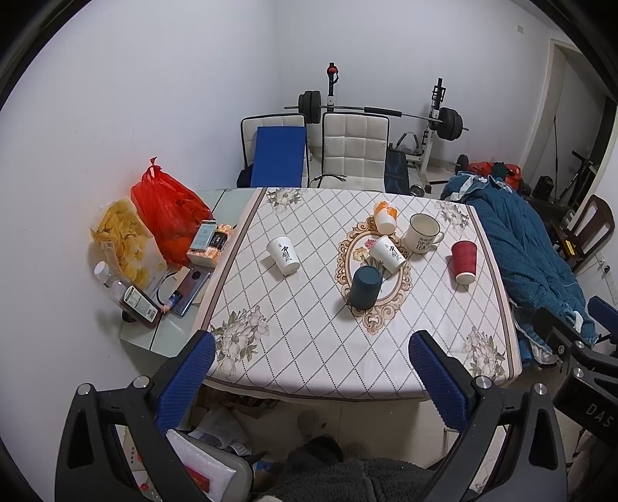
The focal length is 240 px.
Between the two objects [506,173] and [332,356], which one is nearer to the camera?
[332,356]

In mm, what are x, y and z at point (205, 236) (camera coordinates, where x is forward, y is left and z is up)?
(643, 306, 74)

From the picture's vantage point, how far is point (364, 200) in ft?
2.668

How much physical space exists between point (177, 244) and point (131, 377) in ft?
1.573

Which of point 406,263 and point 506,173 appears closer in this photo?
point 406,263

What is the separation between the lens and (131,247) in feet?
1.626

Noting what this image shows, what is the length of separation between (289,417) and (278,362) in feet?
2.322

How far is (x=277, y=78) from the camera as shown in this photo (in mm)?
1636

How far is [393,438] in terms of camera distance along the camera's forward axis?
85.1cm

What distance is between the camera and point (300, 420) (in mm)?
934

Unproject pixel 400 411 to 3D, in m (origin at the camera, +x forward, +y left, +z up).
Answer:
(0.934, -0.440, -0.734)

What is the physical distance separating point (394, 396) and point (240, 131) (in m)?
1.475

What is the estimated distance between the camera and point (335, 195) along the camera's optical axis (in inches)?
32.80

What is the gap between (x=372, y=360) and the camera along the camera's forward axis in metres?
0.481

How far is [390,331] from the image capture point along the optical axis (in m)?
0.521

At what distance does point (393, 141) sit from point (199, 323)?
2.457 m

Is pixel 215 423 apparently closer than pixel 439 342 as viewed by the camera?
No
